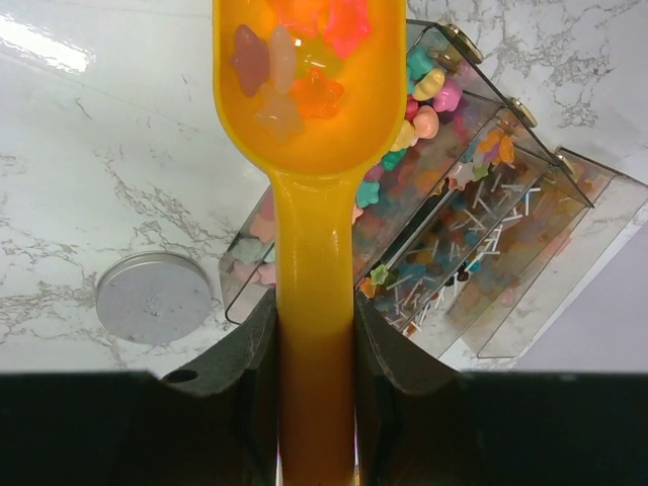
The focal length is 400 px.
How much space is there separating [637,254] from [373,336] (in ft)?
1.906

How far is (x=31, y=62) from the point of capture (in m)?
0.212

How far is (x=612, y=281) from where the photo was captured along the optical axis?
1.744 feet

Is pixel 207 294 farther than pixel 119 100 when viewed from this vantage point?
Yes

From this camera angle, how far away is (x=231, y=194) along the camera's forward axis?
29.4 cm

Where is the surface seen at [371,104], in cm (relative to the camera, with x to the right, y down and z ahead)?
(1.4, -4.1, 11.6)

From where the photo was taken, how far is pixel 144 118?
24.5cm

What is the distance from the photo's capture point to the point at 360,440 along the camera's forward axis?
9.3 cm

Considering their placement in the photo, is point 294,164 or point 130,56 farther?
point 130,56

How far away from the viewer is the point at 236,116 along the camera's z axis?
11.2cm

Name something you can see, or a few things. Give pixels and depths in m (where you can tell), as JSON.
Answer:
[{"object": "clear box", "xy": [477, 214]}, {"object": "orange scoop", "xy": [309, 132], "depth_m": 0.115}]

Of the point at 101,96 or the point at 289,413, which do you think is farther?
the point at 101,96

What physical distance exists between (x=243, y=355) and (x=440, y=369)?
41 millimetres

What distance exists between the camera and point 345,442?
0.114 m

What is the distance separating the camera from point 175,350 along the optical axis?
35.8 centimetres

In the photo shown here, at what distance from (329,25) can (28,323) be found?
0.311 meters

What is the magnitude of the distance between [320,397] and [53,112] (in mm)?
228

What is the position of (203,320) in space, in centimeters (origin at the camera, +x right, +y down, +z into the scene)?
(-10.2, 6.5, 33.7)
